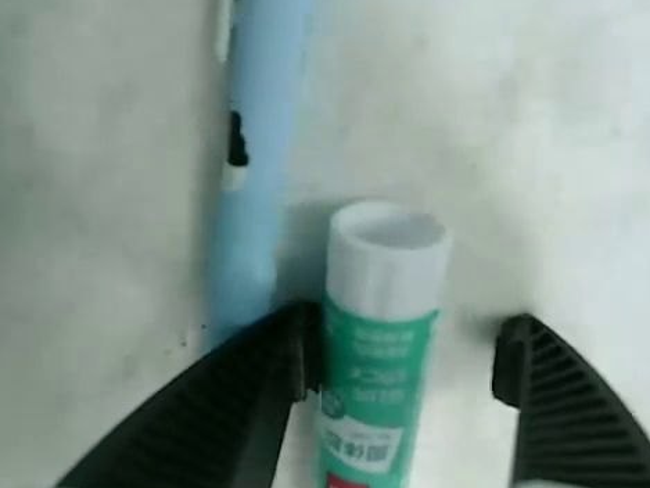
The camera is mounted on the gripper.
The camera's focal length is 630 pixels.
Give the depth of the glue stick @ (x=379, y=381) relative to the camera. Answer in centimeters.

approximately 13 cm

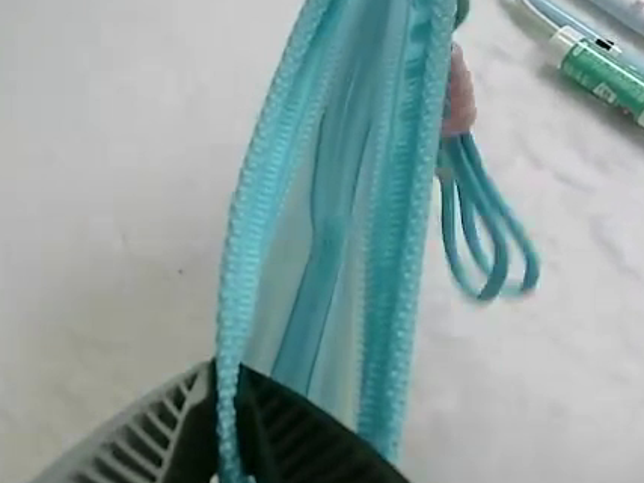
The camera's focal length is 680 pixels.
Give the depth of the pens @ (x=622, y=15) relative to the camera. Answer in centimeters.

approximately 33 cm

